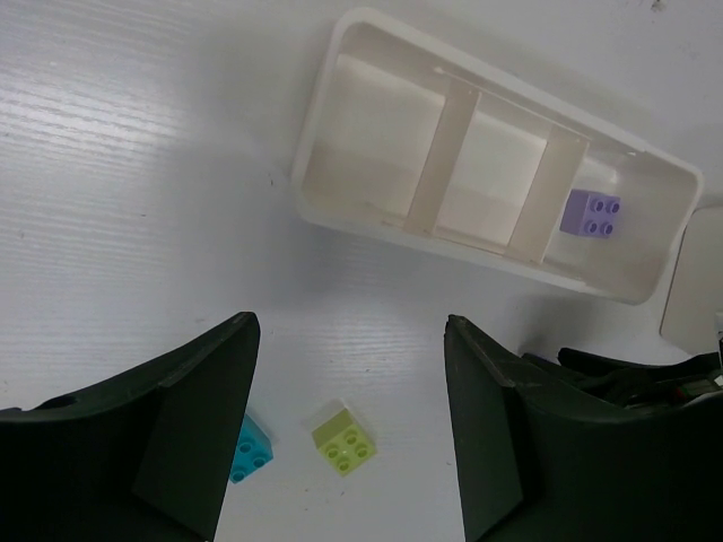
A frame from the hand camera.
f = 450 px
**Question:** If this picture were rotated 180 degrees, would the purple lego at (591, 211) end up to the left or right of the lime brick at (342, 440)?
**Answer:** left

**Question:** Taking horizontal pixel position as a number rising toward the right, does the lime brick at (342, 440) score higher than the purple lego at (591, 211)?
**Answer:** no

